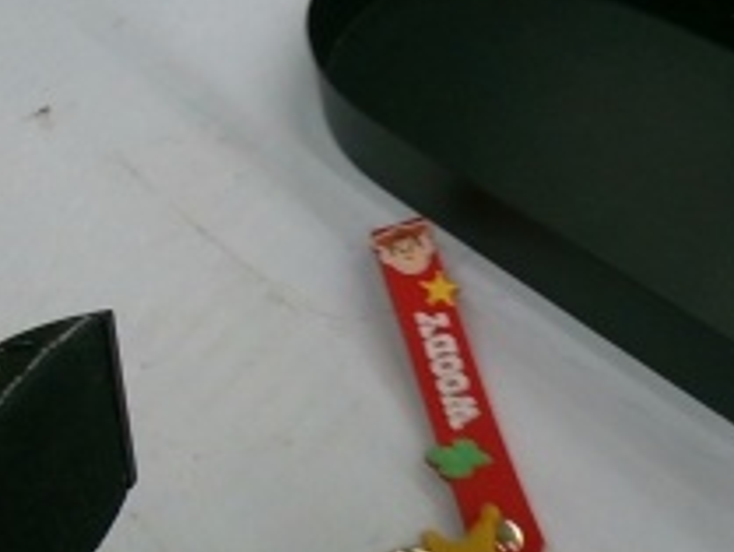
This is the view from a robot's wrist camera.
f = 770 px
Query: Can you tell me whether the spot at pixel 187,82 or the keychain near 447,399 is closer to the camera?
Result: keychain near 447,399
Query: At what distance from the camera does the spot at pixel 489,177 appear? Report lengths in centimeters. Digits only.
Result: 24.9
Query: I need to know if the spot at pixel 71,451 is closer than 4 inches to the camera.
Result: yes
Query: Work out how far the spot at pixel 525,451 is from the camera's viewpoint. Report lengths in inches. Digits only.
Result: 7.5
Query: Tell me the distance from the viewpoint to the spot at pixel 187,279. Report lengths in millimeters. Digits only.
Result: 236
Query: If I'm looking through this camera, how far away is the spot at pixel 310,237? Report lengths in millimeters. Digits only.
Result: 242
